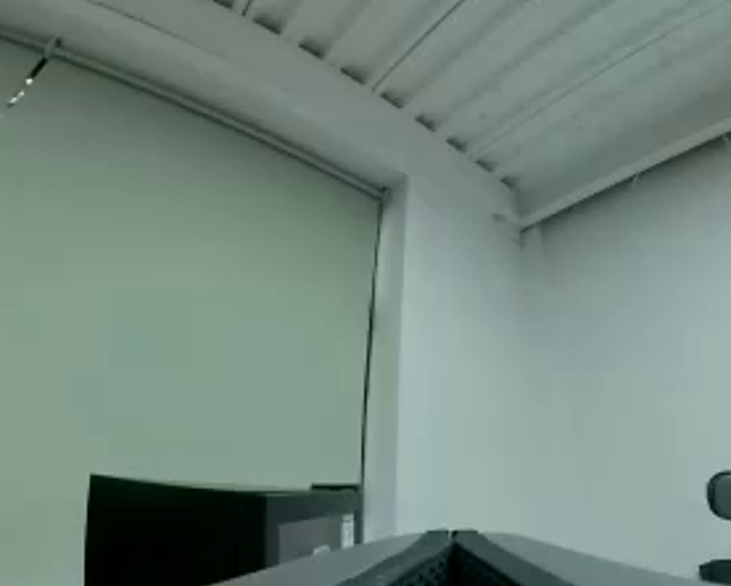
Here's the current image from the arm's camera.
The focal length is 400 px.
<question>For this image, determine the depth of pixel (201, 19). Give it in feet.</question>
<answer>5.3</answer>
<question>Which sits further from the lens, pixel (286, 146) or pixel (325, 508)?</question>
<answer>pixel (286, 146)</answer>
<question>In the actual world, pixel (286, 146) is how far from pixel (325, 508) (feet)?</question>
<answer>5.8</answer>
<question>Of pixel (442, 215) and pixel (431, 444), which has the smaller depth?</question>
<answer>pixel (431, 444)</answer>
